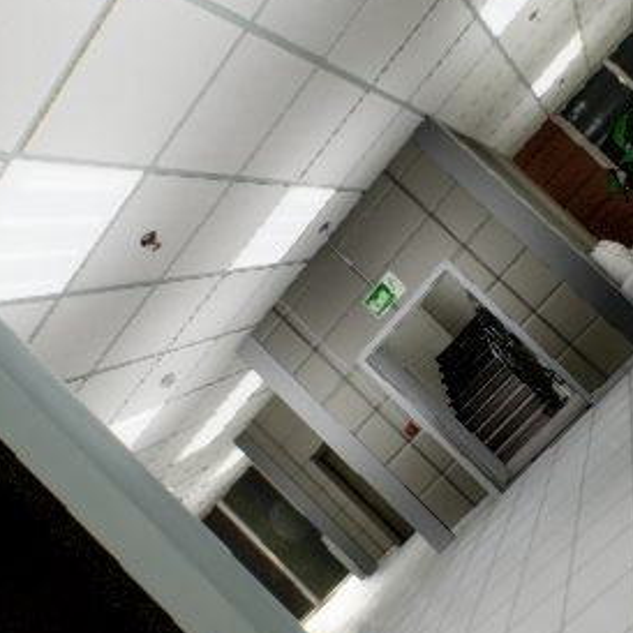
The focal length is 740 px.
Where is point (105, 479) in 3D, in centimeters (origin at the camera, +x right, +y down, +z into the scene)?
(-24, 19, 90)

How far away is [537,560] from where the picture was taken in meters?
4.60

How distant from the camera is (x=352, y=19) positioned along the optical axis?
492 centimetres

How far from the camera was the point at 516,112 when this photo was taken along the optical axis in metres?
10.5

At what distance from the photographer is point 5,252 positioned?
4.08 m

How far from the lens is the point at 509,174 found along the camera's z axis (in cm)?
967

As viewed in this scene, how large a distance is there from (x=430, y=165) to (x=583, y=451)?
3.34 m

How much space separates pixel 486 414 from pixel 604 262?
126 inches

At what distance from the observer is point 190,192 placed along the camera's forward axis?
5.05m

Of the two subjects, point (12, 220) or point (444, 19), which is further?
point (444, 19)

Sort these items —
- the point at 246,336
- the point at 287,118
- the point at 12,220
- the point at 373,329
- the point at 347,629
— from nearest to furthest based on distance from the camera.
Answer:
the point at 12,220
the point at 287,118
the point at 373,329
the point at 246,336
the point at 347,629

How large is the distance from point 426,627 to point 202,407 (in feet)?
15.3

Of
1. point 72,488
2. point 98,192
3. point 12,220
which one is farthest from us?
point 98,192

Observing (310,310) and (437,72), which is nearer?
(437,72)

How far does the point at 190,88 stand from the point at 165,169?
0.63 meters

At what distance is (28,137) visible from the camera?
140 inches

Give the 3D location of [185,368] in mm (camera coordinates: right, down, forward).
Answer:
(-1291, 553, 7874)

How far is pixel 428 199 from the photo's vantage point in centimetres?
768

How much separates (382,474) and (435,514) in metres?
0.74

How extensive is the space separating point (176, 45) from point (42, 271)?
1.53 m

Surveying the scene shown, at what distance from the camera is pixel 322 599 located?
53.0ft

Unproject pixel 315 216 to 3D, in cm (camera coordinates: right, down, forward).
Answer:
(3, -96, 730)

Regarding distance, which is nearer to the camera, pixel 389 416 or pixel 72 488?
pixel 72 488
